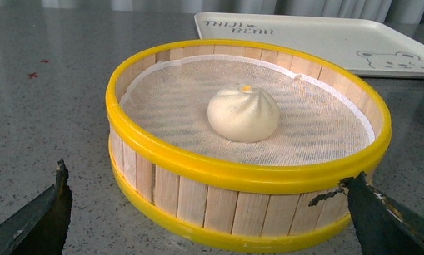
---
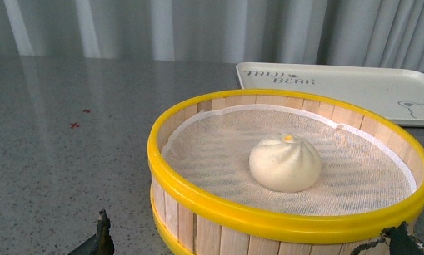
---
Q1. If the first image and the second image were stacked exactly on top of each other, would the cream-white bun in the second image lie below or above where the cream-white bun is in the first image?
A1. below

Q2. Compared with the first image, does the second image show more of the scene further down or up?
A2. up

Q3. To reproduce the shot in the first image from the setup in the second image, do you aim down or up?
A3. down

